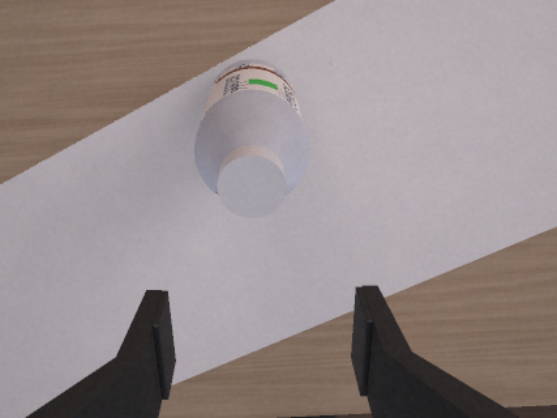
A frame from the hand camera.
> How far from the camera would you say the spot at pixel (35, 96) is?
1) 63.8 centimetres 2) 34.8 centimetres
2)
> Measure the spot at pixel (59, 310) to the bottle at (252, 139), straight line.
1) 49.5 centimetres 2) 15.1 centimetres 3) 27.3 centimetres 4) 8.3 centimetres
3)
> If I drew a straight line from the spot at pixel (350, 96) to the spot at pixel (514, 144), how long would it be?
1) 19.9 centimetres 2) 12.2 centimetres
2)
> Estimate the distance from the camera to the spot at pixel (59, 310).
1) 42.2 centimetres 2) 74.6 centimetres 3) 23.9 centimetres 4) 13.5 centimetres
1)
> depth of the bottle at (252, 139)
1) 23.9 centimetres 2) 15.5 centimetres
1)
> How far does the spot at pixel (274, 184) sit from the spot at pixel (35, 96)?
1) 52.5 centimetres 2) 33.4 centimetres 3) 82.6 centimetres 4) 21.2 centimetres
4)
